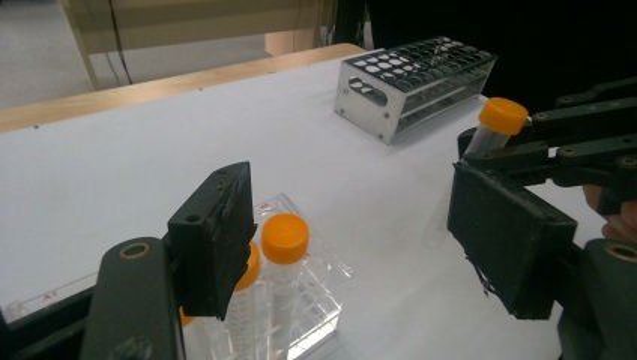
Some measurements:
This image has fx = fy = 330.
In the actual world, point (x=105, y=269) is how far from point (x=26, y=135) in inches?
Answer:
16.5 in
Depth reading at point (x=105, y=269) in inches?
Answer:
2.4 in
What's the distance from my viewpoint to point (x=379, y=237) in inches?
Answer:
11.9 in
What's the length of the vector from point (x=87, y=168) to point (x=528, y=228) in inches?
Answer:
15.2 in
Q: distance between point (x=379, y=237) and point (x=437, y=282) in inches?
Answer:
2.4 in
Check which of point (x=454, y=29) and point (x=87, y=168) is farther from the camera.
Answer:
point (x=454, y=29)
